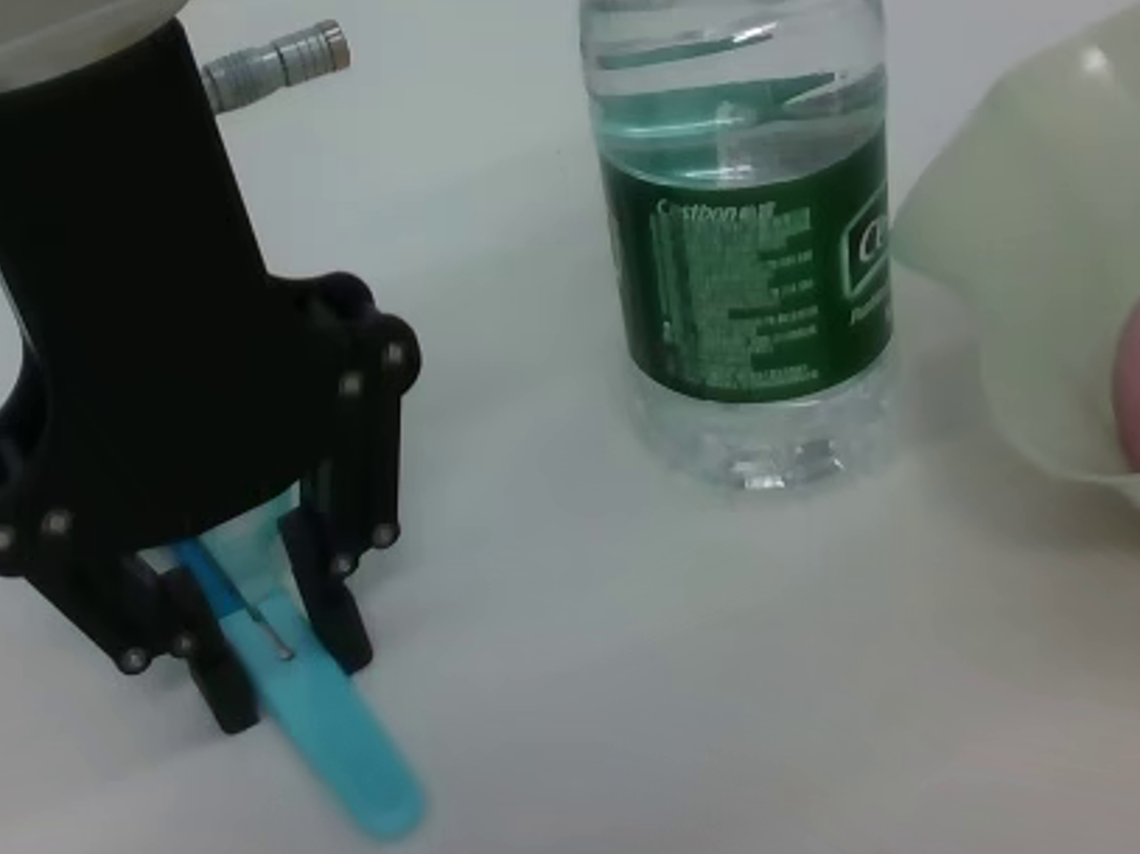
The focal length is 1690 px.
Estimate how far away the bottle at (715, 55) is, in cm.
32.4
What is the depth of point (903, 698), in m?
0.32
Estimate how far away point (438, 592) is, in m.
0.37
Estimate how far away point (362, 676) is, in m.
0.35
